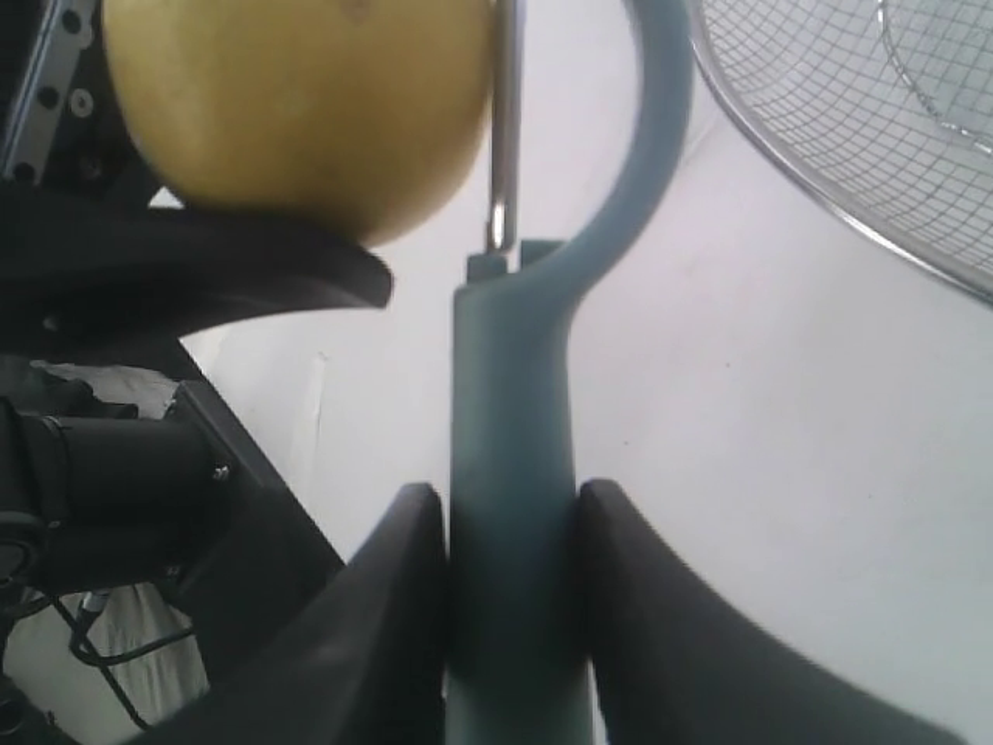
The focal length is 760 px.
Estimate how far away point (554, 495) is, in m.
0.104
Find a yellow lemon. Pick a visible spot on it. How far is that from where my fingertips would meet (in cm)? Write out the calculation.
Where the fingertips would meet: at (490, 546), depth ≈ 12.0 cm
Yellow lemon: at (335, 112), depth ≈ 9.5 cm
Forward = object depth - fingertip depth = 9.5 - 12.0 = -2.5 cm
Right of the fingertips ≈ -1.9 cm
Down from the fingertips ≈ -6.0 cm
Distance = √(forward² + right² + down²) = √((-2.5)² + (-1.9)² + (-6.0)²) = 6.8 cm
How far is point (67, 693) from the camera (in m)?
0.741
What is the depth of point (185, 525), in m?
0.423
